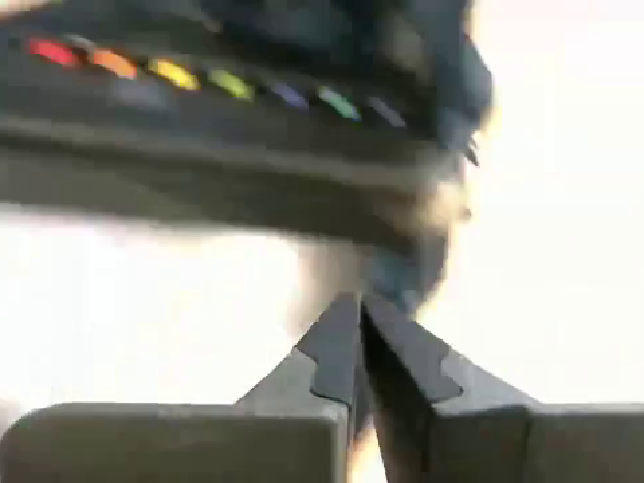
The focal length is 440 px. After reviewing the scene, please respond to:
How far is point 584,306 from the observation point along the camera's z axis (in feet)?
0.898

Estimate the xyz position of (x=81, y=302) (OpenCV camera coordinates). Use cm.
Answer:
(-12.3, 3.1, 22.3)

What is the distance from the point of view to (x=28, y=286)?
22.0 centimetres

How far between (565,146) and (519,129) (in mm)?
36

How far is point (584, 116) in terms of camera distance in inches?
11.76

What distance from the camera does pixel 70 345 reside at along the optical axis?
0.218 metres

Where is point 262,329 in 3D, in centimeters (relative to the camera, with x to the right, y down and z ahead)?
(-3.2, 4.7, 23.3)

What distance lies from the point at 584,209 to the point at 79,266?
1.011 feet

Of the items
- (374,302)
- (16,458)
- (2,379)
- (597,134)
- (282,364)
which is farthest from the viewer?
(597,134)

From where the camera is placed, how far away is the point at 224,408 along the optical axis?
1.37 inches

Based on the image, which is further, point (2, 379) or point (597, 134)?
point (597, 134)

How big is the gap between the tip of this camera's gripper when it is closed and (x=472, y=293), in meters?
0.174

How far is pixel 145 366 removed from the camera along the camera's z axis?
0.222 meters

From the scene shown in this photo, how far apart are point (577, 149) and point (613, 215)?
51 mm

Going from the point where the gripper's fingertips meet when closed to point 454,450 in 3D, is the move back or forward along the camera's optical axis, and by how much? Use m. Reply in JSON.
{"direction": "back", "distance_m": 0.056}

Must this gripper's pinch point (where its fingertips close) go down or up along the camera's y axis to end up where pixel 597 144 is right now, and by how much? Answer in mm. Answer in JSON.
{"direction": "up", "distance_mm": 87}

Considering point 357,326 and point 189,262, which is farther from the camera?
point 189,262

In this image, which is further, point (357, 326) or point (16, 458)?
point (357, 326)

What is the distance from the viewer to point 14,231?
0.221 m

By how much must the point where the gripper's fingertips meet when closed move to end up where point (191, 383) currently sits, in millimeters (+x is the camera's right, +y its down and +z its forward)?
(-80, 54, 116)

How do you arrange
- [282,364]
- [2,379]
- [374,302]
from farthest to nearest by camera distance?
[2,379], [374,302], [282,364]

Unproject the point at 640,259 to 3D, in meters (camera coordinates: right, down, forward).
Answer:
(0.215, 0.012, 0.287)

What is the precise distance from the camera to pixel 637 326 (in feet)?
0.911

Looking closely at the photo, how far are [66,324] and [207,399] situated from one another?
0.080 metres

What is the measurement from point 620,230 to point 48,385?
1.158 ft

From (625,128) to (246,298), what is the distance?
0.947 feet

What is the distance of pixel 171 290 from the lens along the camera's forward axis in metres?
0.229
